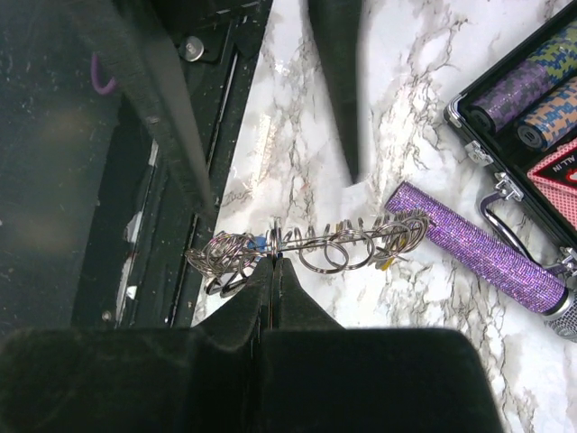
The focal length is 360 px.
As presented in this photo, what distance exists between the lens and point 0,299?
0.45m

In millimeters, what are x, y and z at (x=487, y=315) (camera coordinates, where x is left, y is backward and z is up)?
(-212, -379, -105)

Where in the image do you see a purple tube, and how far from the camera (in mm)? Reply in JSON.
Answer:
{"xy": [478, 244], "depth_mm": 344}

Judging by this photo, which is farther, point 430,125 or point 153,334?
point 430,125

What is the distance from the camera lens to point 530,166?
0.35 m

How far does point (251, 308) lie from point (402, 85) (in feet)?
1.23

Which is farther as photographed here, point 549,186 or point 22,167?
point 22,167

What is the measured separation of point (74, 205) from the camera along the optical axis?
0.44 meters

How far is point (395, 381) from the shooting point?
3.1 centimetres

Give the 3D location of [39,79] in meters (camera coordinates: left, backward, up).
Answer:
(0.322, -0.447, 0.177)

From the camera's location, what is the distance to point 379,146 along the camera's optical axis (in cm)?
39.7

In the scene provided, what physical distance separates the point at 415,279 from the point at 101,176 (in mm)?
392

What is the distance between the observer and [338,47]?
10.1 cm

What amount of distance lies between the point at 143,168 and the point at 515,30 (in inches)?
17.68

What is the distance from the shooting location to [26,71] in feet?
1.48

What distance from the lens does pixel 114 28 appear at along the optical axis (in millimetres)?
89

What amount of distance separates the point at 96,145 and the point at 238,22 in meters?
0.23
